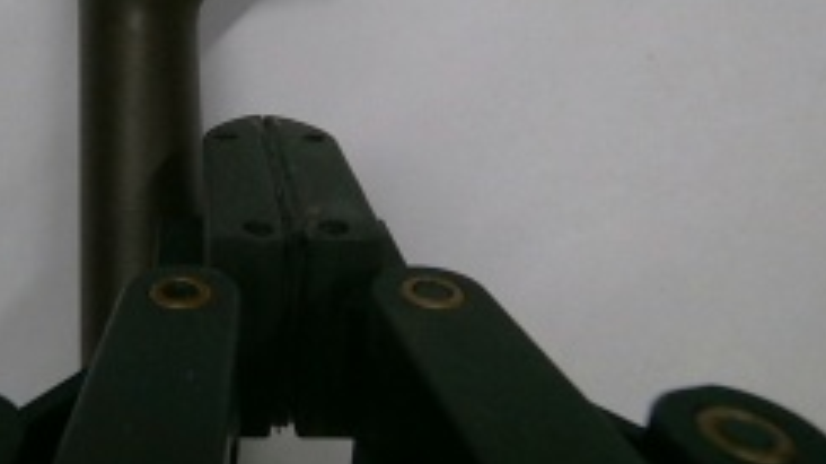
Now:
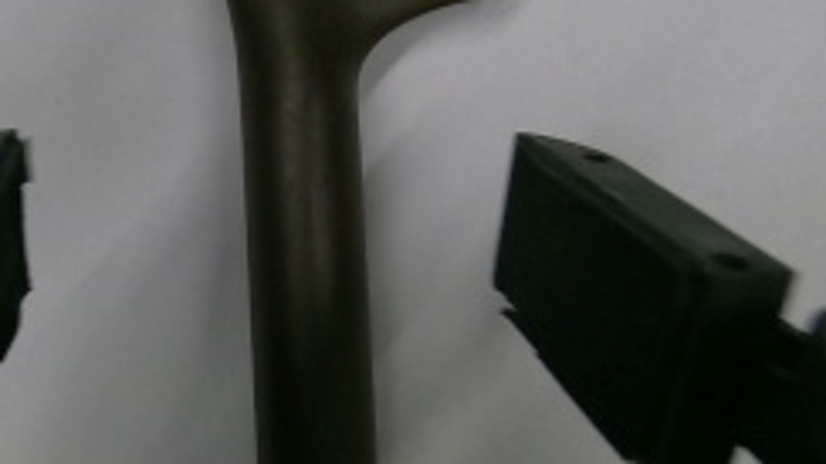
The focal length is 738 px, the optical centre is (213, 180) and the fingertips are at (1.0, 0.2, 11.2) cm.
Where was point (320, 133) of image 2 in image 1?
[156, 49]
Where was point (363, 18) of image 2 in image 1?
out of view
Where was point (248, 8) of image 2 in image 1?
out of view
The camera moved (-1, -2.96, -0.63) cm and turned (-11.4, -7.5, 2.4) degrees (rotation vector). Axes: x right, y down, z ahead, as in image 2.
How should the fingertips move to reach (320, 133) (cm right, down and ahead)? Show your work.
In image 1: (156, 49)
Lens distortion: small
Corrected for the turn = (156, 49) rotated by (11.4, 7.5, -2.4) degrees = (244, -109)
Disparity in y = -109 - 133 = -242 px
Pixels from centre = -109 - 180 = -289 px
Depth = (focal length * move down - pixels from centre * move ahead) / disparity = (738 * (-2.96) - (-289) * (-0.63)) / (-242) = (-2184.48 - 182.07) / (-242) = -2366.55 / (-242) = 9.8 cm
Right of the camera = (x - centre x) * depth / focal length = (320 - 213) * 9.8 / 738 = 1.4 cm
Down from the camera = (y - centre y) * depth / focal length = (133 - 180) * 9.8 / 738 = -0.6 cm
Offset = (right, down, depth) - fingertips = (1.4, -0.6, 9.8) - (1.0, 0.2, 11.2) = (0.4, -0.8, -1.4) cm
Would the fingertips close on that exact spot? maybe
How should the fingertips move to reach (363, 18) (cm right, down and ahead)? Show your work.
In image 1: out of view, so can't triangulate
Estimated depth: about 10.3 cm
Right of the camera = (x - centre x) * depth / focal length = (363 - 213) * 10.3 / 738 = 2.1 cm
Down from the camera = (y - centre y) * depth / focal length = (18 - 180) * 10.3 / 738 = -2.3 cm
Offset = (right, down, depth) - fingertips = (2.1, -2.3, 10.3) - (1.0, 0.2, 11.2) = (1.1, -2.5, -0.9) cm
Would the fingertips close on that exact spot? no
